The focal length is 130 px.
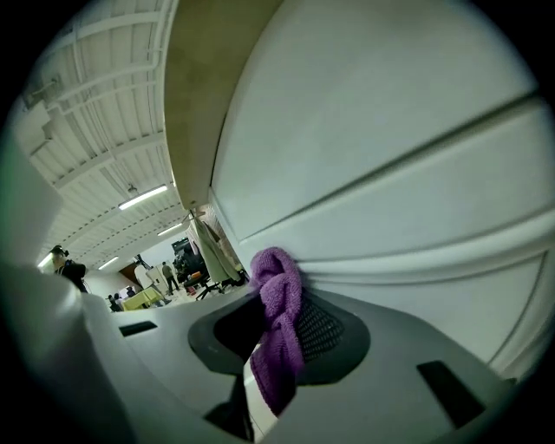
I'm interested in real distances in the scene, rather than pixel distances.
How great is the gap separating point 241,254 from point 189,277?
289.1 cm

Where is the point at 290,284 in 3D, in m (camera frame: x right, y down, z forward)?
(0.008, 0.045, 0.089)

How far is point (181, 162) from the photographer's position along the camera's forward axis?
0.095m

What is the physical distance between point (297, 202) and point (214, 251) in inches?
76.92

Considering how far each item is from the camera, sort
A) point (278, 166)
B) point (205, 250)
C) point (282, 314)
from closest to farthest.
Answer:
point (278, 166)
point (282, 314)
point (205, 250)

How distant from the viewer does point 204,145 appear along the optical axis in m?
0.092

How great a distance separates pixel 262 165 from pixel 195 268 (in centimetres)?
285.7

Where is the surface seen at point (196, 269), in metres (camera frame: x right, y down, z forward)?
(-1.618, 0.925, 2.218)

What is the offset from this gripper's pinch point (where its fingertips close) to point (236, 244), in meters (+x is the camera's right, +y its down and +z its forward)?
(-0.051, -0.023, 0.062)

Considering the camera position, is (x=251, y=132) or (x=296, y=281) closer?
(x=251, y=132)

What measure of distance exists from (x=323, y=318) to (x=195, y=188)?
0.185 metres

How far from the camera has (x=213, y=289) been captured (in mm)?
2218

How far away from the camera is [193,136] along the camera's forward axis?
0.078 m

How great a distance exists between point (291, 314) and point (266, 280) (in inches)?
1.28

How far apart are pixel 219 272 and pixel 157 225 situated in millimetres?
4239

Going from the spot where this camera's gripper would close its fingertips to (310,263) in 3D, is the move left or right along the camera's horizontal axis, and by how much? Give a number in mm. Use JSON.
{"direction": "right", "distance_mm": 25}

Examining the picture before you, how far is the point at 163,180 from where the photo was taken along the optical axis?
2.475 m

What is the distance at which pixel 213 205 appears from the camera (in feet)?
0.576

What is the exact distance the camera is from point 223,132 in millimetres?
85

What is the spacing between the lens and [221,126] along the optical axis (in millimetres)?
83

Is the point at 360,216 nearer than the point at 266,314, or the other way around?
the point at 360,216

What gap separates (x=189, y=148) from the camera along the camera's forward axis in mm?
86

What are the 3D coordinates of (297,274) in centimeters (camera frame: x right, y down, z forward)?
(1.3, 3.9, 9.2)

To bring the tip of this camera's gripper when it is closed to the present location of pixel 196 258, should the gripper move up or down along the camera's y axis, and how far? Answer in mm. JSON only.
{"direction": "down", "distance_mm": 682}

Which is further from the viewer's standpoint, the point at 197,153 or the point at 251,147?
the point at 197,153

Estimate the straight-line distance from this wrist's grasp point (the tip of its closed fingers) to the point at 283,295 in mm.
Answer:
22

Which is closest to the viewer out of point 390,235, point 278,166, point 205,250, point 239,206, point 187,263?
point 390,235
